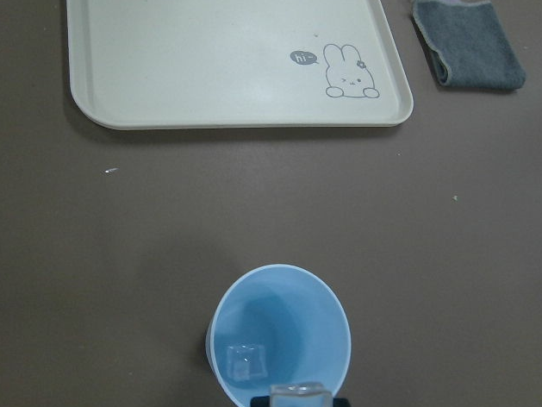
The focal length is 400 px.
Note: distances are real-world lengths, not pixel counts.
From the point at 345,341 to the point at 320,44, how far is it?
295mm

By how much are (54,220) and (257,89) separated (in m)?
0.195

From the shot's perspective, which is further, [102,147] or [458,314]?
[458,314]

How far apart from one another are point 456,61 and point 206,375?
1.325ft

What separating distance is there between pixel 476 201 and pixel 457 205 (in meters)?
0.026

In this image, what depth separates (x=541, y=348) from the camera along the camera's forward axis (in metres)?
0.358

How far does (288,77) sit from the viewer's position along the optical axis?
1.220 ft

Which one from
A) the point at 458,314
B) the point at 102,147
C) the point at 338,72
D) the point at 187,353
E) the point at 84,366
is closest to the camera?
the point at 84,366

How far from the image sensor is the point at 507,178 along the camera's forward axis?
419 mm

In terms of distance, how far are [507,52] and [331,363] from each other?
44.6 centimetres

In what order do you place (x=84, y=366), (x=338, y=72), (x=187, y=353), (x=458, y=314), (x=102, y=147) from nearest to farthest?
1. (x=84, y=366)
2. (x=187, y=353)
3. (x=102, y=147)
4. (x=458, y=314)
5. (x=338, y=72)

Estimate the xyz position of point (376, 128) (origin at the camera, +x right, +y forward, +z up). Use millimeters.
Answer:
(101, 386, 72)

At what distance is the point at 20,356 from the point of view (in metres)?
0.238

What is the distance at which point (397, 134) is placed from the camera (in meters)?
0.392

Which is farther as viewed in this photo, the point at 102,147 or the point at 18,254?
the point at 102,147

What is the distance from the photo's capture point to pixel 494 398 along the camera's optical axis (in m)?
0.326

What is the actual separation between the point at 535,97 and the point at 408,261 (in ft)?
0.984

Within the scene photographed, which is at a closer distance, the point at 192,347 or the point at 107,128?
the point at 192,347

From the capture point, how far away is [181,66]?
340 millimetres

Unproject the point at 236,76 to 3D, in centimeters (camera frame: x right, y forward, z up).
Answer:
(-3.0, 35.4, 11.2)

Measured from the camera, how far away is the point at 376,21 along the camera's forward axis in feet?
1.423

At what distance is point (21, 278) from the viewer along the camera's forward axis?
252 millimetres

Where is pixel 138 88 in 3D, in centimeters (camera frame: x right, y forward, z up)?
(-10.6, 32.1, 9.2)
